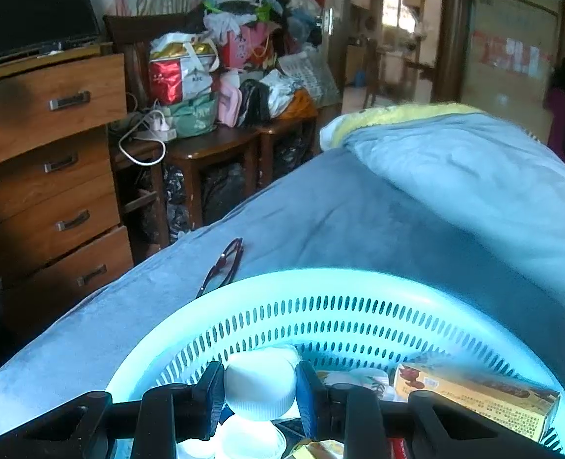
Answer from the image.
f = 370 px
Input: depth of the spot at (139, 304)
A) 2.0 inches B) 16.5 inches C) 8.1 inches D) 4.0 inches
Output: B
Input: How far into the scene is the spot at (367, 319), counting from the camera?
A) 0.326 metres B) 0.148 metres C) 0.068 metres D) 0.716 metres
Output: A
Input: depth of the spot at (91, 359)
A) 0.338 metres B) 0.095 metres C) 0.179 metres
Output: A
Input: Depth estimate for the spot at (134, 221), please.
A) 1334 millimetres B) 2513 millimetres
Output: A
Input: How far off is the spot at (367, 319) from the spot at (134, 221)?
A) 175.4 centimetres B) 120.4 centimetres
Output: B
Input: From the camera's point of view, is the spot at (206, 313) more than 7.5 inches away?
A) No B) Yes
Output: B
